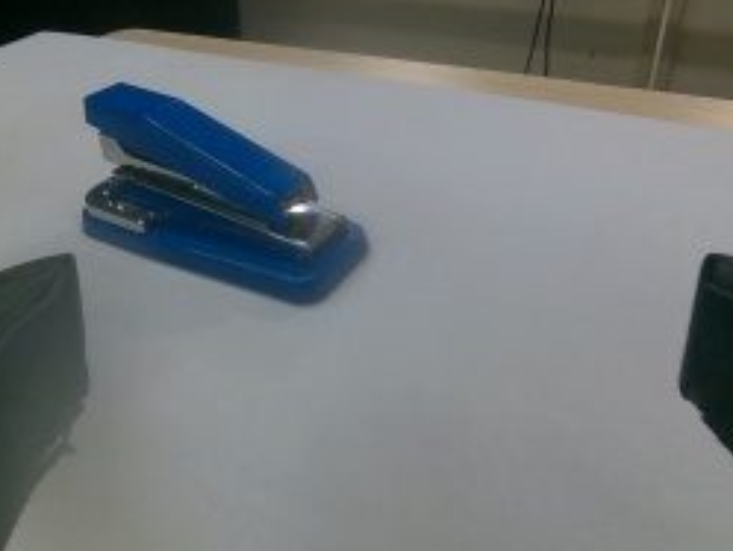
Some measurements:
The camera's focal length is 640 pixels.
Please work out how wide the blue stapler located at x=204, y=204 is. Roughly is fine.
58 mm
